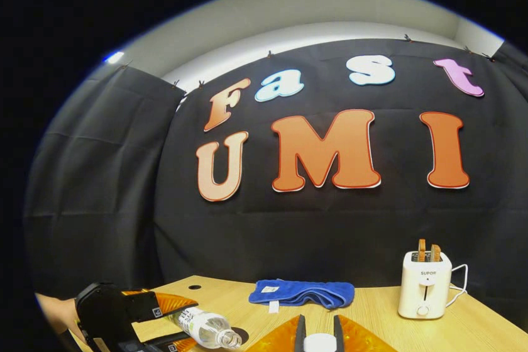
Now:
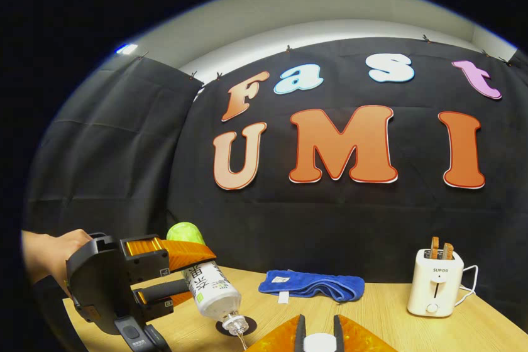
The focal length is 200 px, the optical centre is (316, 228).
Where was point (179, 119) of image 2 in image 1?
[162, 129]
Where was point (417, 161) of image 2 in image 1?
[399, 164]
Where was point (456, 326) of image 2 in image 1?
[448, 327]
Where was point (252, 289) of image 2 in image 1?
[242, 299]
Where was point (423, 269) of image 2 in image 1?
[411, 273]
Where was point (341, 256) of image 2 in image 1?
[328, 263]
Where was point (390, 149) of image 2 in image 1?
[372, 153]
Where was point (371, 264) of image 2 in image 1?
[359, 269]
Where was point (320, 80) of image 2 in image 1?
[300, 85]
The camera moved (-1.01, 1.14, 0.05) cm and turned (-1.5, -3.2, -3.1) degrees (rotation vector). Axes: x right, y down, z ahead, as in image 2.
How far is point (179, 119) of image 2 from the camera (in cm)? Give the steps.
Match in image 1: (162, 129)
Lens distortion: too large to triangulate
Estimated depth: about 86.8 cm
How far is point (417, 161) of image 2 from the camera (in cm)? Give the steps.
Match in image 1: (399, 164)
Lens distortion: too large to triangulate
Estimated depth: about 51.3 cm
